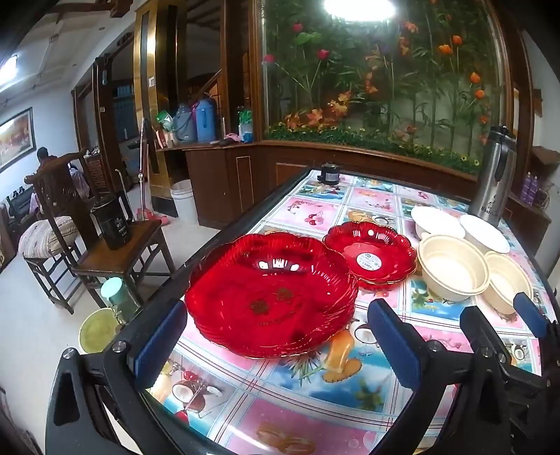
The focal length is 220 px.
the spot at column 158, row 196 depth beyond the spot at column 204, row 178: 42 centimeters.
distance camera to the spot at column 430, row 307: 24 centimeters.
direct distance the spot at column 180, row 358–the spot at column 131, row 104: 532 centimeters.
